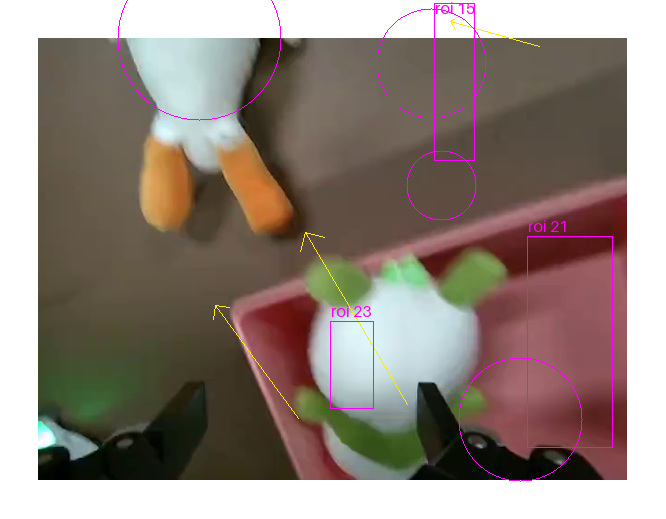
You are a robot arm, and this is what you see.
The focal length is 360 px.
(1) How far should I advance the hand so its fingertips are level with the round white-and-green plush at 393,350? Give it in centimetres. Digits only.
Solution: 5.2
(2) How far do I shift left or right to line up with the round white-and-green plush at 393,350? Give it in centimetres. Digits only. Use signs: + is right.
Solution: 4.3
